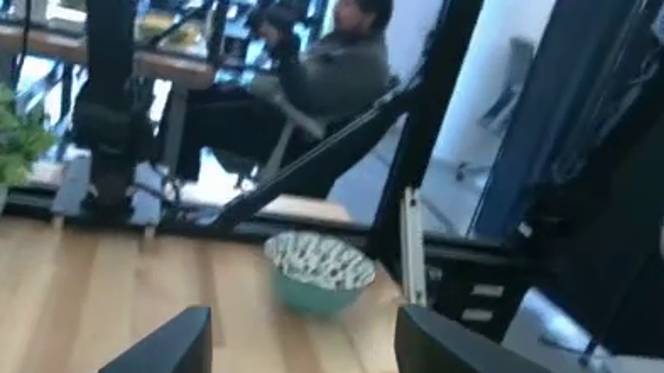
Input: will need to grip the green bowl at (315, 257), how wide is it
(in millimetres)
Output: It measures about 101 mm.
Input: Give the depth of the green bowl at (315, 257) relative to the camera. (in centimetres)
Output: Roughly 64 cm from the viewpoint.
